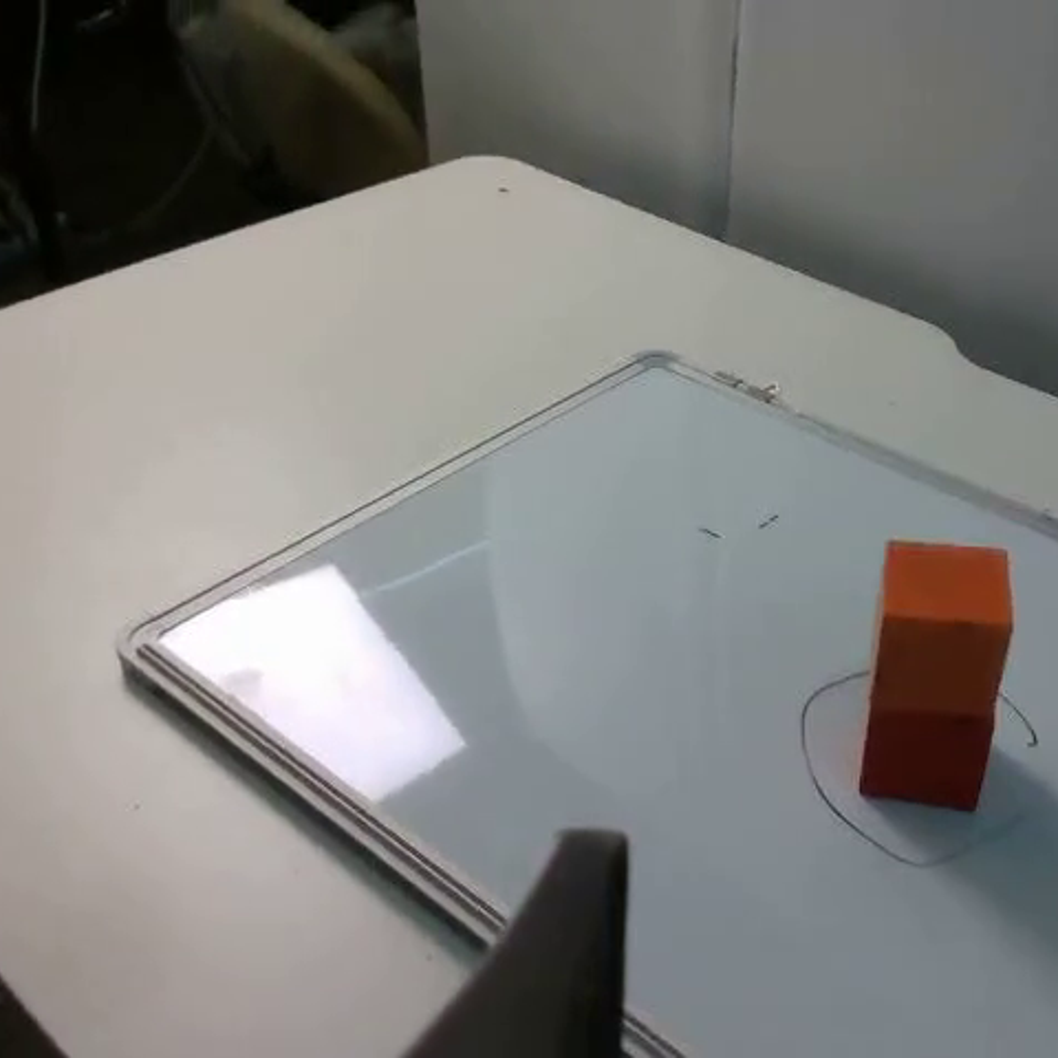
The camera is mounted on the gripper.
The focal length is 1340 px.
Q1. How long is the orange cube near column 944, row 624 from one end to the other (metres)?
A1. around 0.11 metres

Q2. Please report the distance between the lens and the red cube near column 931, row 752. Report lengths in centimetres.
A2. around 54 centimetres

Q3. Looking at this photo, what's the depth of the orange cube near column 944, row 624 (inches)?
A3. around 20 inches

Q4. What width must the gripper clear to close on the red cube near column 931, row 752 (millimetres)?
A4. around 48 millimetres

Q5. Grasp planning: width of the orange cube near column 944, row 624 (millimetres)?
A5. around 48 millimetres

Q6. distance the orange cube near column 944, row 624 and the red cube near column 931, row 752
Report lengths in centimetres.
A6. around 7 centimetres

